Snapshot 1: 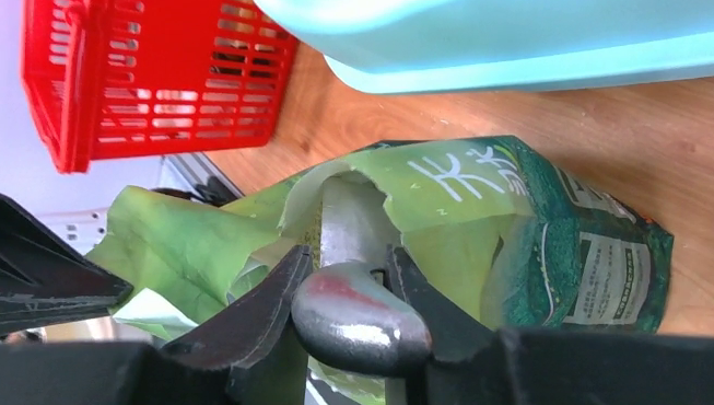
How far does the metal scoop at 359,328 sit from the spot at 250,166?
I'd say 58.5 centimeters.
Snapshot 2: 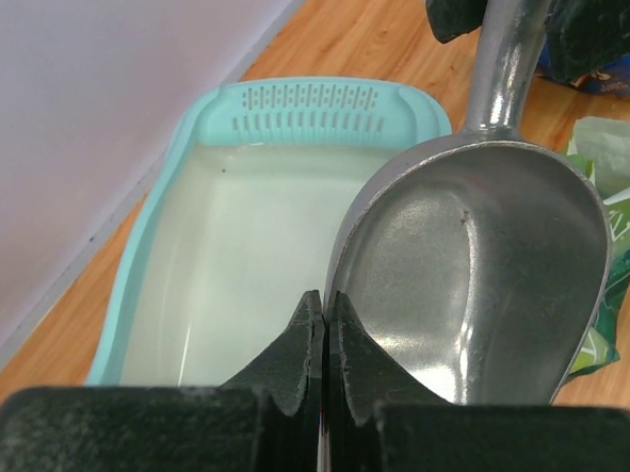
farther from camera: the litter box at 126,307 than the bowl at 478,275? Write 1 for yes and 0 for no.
1
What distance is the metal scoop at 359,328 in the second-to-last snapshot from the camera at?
8.5 centimeters.
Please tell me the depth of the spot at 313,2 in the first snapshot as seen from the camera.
It's 25.6 centimeters away.
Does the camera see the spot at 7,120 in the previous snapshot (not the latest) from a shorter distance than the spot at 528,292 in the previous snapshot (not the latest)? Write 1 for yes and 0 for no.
0
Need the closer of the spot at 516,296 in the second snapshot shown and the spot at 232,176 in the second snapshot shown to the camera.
The closer one is the spot at 516,296 in the second snapshot shown.
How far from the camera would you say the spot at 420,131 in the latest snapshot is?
Approximately 48.6 centimeters.
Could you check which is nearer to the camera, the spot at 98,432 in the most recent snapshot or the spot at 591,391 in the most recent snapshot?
The nearer one is the spot at 98,432 in the most recent snapshot.
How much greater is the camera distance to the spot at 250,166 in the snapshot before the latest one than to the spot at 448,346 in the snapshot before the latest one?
Approximately 57.5 centimeters.
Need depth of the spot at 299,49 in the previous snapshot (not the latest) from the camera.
Looks like 55.6 centimeters.
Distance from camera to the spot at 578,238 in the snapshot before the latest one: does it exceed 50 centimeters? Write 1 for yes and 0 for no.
0
